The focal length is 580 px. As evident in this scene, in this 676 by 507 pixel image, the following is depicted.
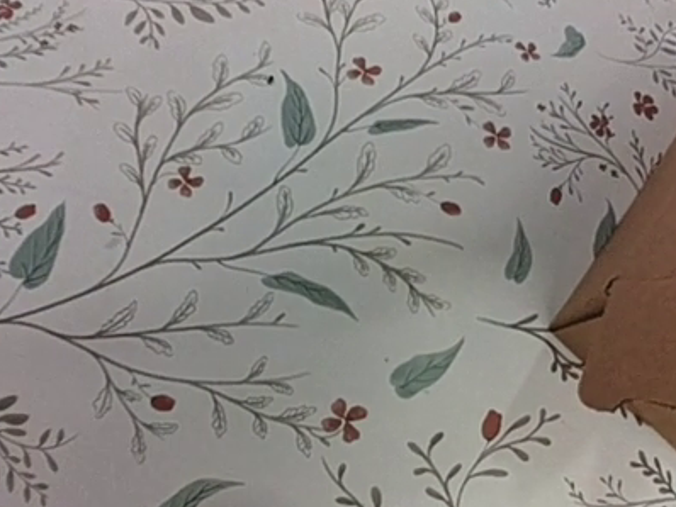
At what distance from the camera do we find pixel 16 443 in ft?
0.569

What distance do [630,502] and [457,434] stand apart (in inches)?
3.26

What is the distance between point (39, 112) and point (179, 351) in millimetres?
113

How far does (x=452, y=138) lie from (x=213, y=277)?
4.40 inches

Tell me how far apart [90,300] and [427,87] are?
159 millimetres

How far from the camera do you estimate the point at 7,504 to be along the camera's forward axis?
166mm

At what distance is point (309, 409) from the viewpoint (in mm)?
193

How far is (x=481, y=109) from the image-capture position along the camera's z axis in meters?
0.240

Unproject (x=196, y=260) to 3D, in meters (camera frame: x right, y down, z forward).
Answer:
(-0.050, 0.002, 0.202)

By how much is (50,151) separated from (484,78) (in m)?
0.186

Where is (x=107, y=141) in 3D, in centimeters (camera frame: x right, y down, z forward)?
(-8.9, -4.3, 21.0)

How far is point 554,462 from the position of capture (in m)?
0.199

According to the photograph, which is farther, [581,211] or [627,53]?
[627,53]

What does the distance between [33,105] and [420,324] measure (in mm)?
177

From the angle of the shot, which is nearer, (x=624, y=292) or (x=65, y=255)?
(x=624, y=292)

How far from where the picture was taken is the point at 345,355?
0.200 m

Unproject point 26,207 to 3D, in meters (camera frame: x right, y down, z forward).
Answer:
(-0.118, -0.018, 0.198)

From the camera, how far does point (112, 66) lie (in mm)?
219

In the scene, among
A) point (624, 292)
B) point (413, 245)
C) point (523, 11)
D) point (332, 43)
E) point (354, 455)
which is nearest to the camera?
point (624, 292)

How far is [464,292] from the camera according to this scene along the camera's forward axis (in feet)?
0.702

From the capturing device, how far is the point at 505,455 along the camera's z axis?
0.648 feet

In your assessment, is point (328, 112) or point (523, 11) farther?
point (523, 11)

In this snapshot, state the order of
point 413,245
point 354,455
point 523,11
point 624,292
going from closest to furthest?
point 624,292
point 354,455
point 413,245
point 523,11
